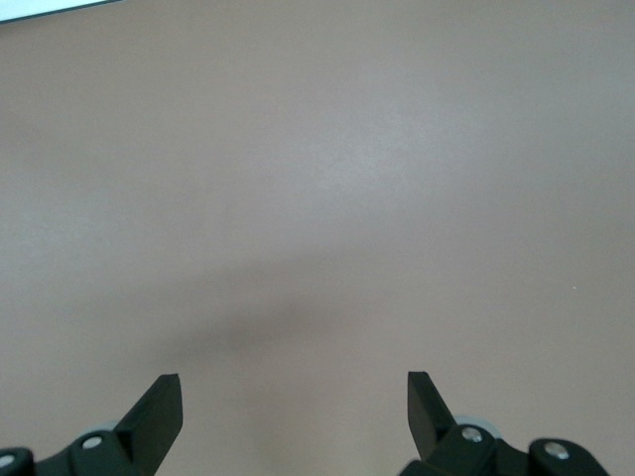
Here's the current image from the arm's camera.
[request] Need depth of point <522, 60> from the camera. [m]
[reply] That's 0.59 meters.
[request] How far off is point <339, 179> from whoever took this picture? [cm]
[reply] Depth: 61 centimeters.
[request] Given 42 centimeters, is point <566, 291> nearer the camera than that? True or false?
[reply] False
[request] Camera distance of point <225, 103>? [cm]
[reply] Around 60 centimeters.
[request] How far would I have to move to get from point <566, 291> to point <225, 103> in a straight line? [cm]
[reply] Somewhere around 63 centimeters.
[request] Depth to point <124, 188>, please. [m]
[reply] About 0.62 meters.
